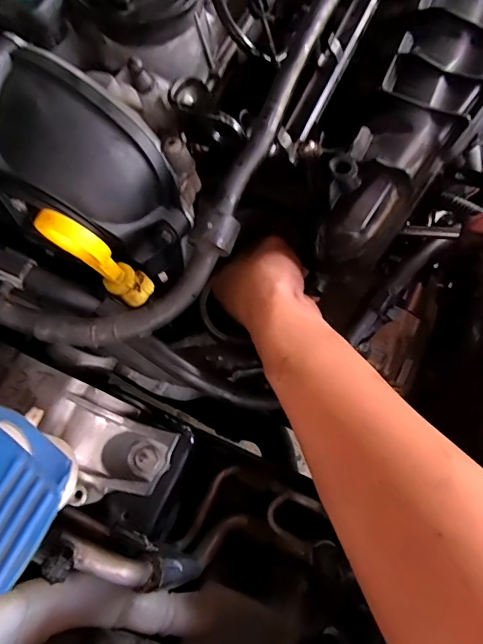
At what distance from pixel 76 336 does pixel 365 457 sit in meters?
0.163

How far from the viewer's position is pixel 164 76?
301 mm

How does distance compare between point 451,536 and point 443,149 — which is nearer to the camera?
point 451,536

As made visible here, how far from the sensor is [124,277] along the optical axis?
0.882 ft

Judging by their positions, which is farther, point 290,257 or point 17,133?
point 290,257

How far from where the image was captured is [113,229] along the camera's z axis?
10.51 inches

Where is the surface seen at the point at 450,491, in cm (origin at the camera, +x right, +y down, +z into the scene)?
(8.4, 6.8, 17.5)

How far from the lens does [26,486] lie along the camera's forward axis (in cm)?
16.8

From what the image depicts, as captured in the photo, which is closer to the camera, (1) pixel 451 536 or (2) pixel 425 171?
(1) pixel 451 536

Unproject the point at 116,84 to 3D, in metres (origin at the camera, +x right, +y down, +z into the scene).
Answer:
(-0.080, -0.153, 0.282)

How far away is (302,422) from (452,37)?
28.2 cm

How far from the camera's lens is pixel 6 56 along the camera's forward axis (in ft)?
0.839

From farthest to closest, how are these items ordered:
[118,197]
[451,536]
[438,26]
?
[438,26]
[118,197]
[451,536]

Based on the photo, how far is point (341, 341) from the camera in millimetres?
254

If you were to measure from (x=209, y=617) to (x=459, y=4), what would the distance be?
1.688 feet

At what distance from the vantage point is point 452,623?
14.5 cm

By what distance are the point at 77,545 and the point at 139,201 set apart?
233 millimetres

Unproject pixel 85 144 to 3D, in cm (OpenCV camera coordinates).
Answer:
(-8.8, -10.0, 24.8)

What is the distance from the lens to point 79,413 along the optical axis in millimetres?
282

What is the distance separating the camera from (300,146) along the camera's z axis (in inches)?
11.08

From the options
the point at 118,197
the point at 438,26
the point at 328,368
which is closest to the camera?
the point at 328,368

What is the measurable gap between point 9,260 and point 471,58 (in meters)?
0.325

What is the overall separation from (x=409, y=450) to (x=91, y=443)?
19.4cm
